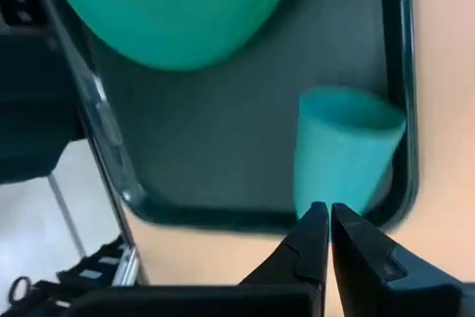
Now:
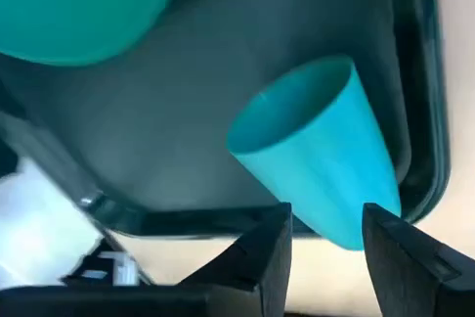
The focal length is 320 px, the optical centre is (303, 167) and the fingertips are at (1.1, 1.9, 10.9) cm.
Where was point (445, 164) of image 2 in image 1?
[415, 189]
